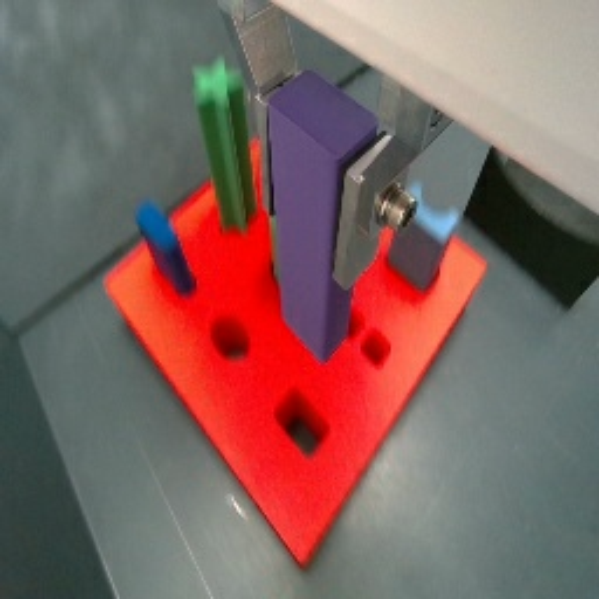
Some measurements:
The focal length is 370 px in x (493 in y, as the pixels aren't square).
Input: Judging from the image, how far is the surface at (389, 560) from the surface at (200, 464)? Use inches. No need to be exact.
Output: 6
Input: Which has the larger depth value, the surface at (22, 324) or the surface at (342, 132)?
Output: surface at (22, 324)
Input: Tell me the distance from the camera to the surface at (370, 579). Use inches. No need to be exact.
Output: 10
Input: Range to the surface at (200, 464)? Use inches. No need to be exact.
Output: 12
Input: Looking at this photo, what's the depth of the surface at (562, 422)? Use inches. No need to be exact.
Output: 12
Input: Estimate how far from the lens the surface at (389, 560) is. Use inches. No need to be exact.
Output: 10
